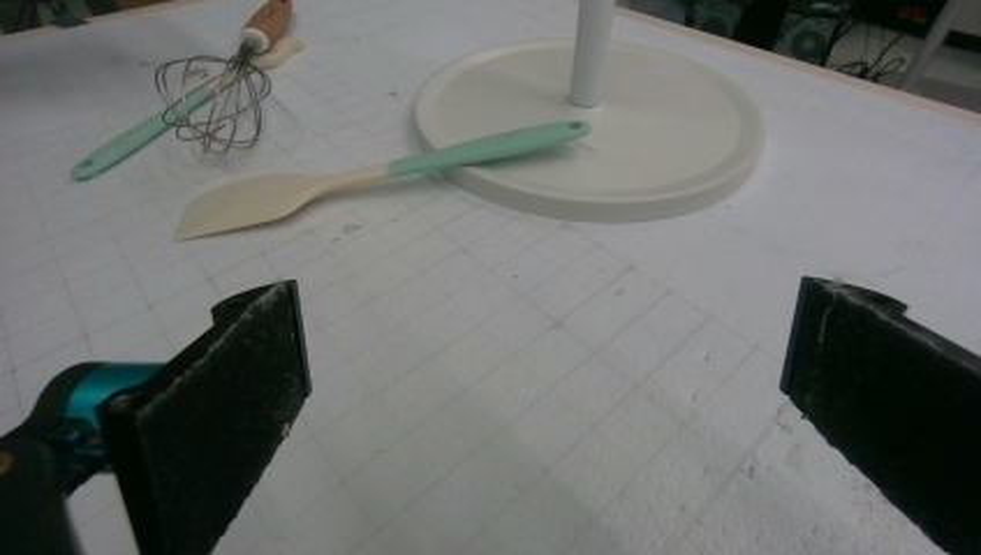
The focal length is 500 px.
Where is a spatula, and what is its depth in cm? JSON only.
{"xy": [382, 174], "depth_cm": 24.8}
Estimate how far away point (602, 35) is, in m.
0.275
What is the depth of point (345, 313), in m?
0.201
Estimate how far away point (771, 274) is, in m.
0.215
